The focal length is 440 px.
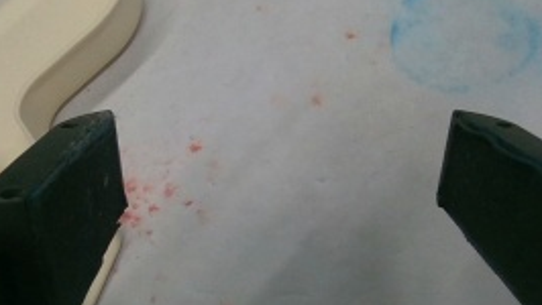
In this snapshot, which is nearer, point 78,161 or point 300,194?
point 78,161

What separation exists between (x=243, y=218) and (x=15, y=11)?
0.176m

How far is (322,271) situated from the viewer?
0.126m

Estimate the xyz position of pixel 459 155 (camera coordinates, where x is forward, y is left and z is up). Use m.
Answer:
(0.094, -0.040, -0.001)

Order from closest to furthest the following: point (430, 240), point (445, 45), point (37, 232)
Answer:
point (37, 232) → point (430, 240) → point (445, 45)

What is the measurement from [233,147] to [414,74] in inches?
2.57

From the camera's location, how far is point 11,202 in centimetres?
6.9

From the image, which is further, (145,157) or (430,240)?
(145,157)

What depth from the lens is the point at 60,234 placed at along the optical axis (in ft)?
0.254

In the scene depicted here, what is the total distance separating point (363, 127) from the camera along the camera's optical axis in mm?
144

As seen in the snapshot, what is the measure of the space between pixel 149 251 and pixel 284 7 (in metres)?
0.106

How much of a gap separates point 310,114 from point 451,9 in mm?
62

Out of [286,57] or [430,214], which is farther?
[286,57]

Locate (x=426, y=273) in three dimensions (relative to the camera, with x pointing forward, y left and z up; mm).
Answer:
(118, -42, -33)

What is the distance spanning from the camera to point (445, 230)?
0.122 meters

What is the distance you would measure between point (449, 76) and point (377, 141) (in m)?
0.032

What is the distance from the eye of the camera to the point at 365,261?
0.407 ft

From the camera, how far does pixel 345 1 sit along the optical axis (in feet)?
0.560

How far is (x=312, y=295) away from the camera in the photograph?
0.404 feet

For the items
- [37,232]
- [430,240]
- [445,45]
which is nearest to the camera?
[37,232]

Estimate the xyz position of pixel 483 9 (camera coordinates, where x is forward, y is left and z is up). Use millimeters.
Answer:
(152, -72, 48)

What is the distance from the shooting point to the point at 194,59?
17.7 cm

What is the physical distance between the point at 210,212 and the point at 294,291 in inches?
1.50
